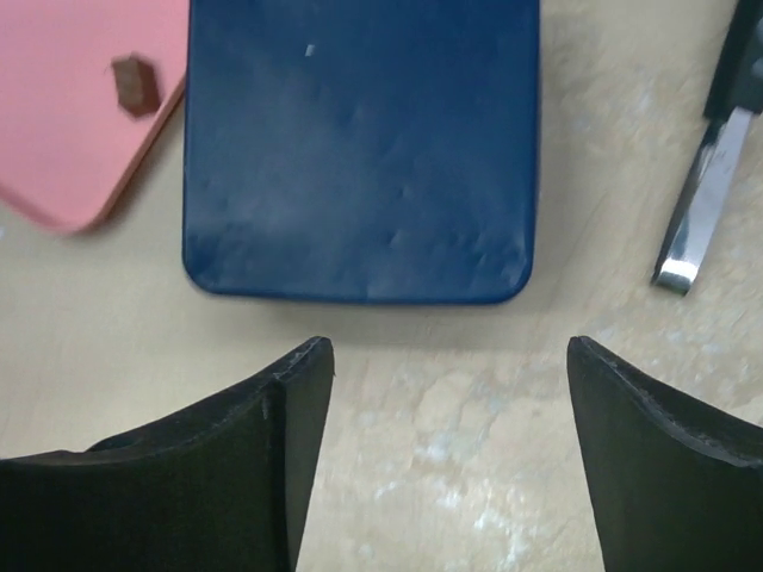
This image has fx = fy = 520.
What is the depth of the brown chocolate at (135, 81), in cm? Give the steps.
Real size ≈ 3.7 cm
Opposite edges: (130, 55), (143, 116)
Size in pixels = sqrt((143 - 130)^2 + (116 - 55)^2) = 62 px
Depth = focal length * real size / size in pixels = 520 * 3.7 / 62 = 31.0 cm
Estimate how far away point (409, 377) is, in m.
0.319
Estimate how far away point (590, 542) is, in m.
0.307
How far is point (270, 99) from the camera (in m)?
0.267
